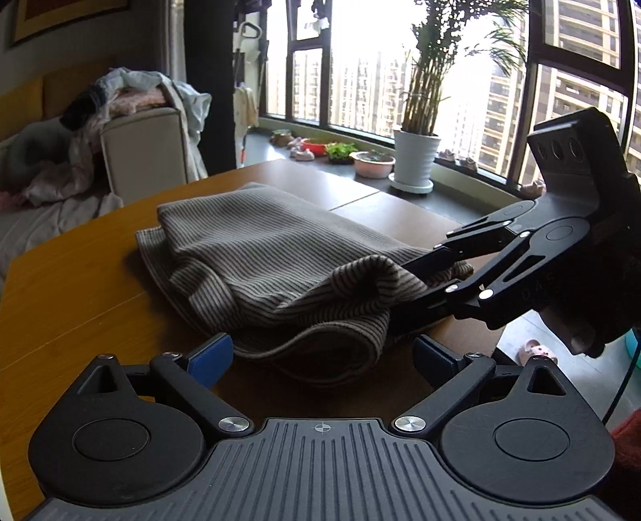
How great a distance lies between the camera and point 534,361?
78 mm

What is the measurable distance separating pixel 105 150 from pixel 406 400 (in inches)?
33.74

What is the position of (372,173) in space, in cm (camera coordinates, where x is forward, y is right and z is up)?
(215.6, 38.7, 68.5)

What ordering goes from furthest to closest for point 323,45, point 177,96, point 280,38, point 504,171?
point 280,38, point 323,45, point 504,171, point 177,96

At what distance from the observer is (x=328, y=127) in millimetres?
2872

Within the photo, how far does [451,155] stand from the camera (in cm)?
194.0

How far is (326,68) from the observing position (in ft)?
8.443

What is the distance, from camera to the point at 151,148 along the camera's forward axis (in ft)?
2.252

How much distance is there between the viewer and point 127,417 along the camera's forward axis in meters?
0.053

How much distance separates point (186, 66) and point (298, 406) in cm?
134.8

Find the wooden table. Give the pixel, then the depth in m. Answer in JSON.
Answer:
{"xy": [72, 305], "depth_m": 0.231}

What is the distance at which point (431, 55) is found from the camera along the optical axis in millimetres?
1457

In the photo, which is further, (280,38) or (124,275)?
(280,38)

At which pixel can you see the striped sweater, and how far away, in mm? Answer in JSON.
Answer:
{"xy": [257, 245], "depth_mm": 261}

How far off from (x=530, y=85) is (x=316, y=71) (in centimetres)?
219.7

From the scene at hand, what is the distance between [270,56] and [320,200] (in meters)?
3.857

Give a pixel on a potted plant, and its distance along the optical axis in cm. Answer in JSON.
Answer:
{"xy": [415, 160], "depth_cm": 177.8}

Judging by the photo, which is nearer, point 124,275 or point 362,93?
point 124,275

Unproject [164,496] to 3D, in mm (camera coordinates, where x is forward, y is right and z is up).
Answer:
(34, -26, -39)

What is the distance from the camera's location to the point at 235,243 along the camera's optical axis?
0.848ft
